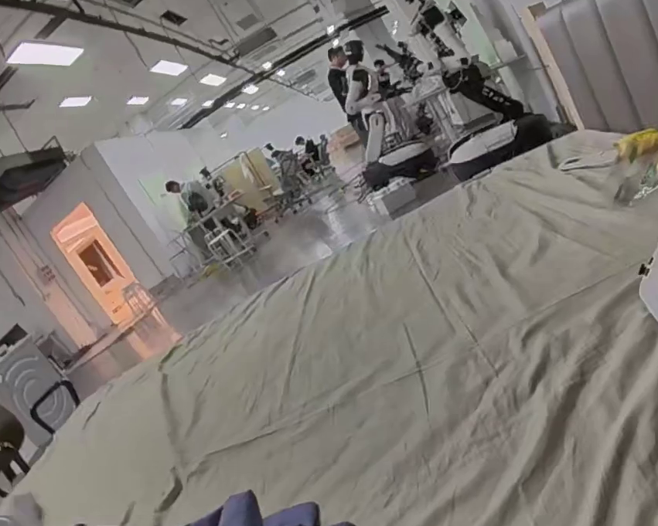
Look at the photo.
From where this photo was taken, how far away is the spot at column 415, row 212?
Roughly 1.198 meters
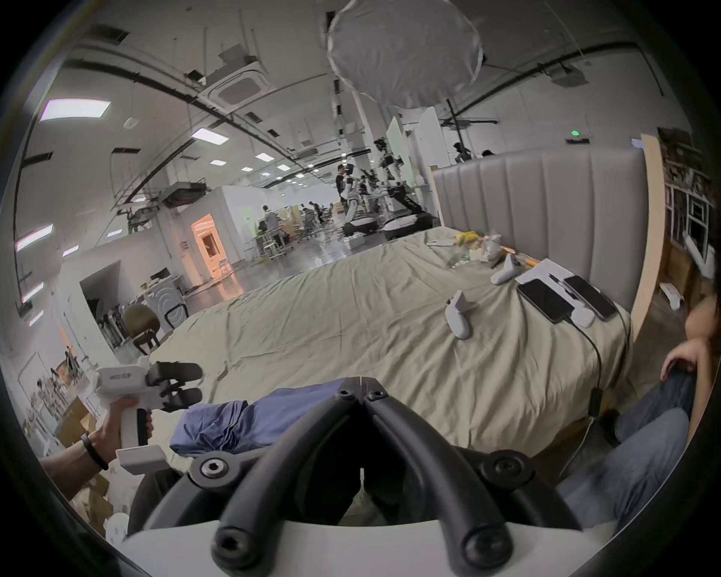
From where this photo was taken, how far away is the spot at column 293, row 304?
Roughly 0.842 meters
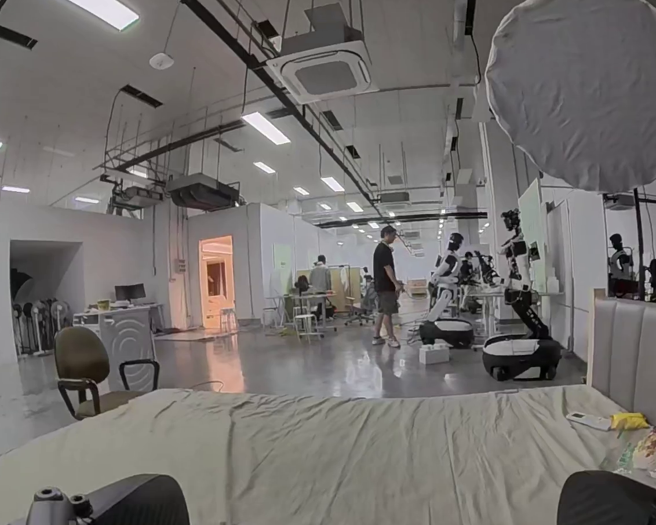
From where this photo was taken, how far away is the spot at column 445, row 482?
Roughly 0.558 meters
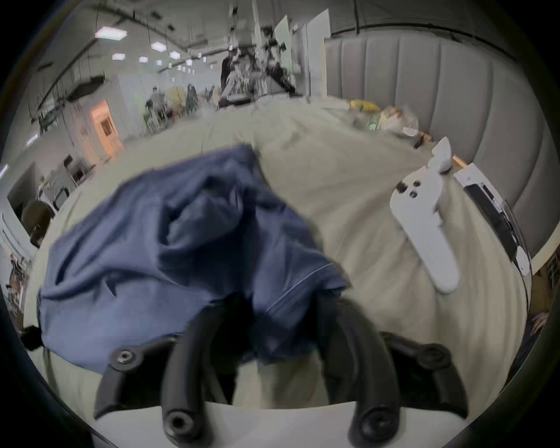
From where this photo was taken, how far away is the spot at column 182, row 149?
Roughly 0.306 meters
